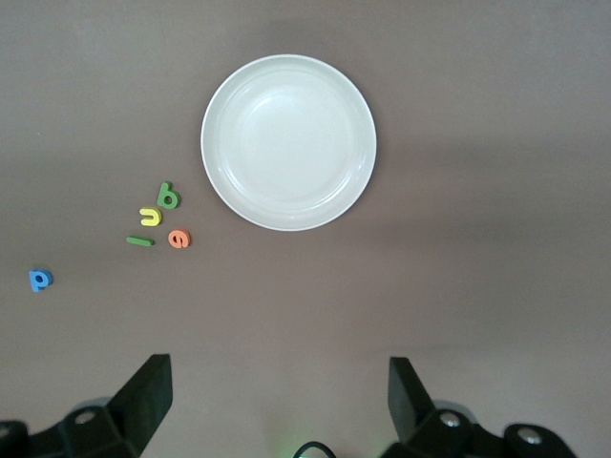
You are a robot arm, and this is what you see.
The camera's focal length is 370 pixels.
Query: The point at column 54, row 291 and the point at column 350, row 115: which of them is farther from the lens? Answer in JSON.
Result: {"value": "point at column 54, row 291"}
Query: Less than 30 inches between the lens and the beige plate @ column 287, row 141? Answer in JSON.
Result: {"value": true}
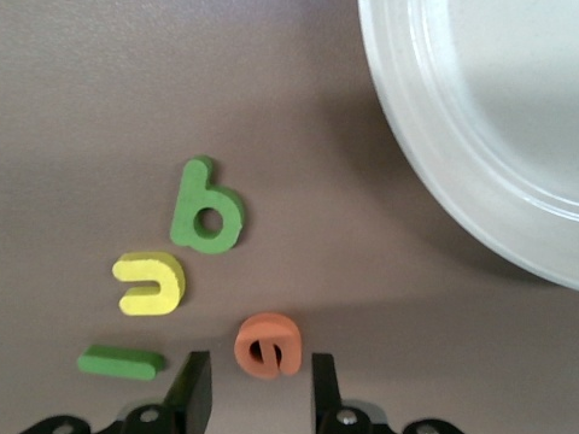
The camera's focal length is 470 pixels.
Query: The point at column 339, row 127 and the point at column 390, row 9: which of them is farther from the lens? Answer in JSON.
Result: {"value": "point at column 339, row 127"}
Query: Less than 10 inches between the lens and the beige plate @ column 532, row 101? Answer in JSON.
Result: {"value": true}
